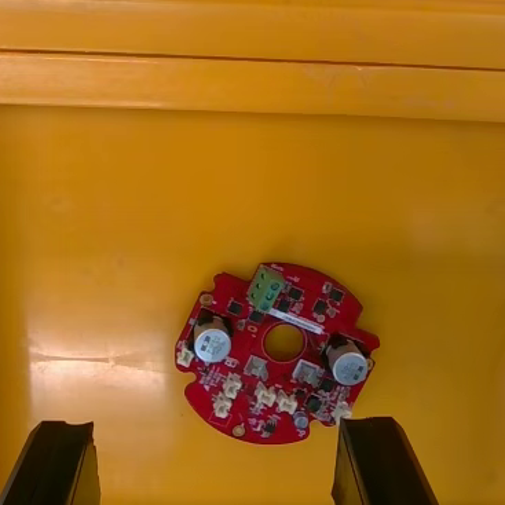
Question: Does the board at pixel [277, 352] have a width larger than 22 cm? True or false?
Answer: False.

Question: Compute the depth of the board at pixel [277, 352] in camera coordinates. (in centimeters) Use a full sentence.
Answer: From where the picture was taken, the board at pixel [277, 352] is about 25.7 cm away.

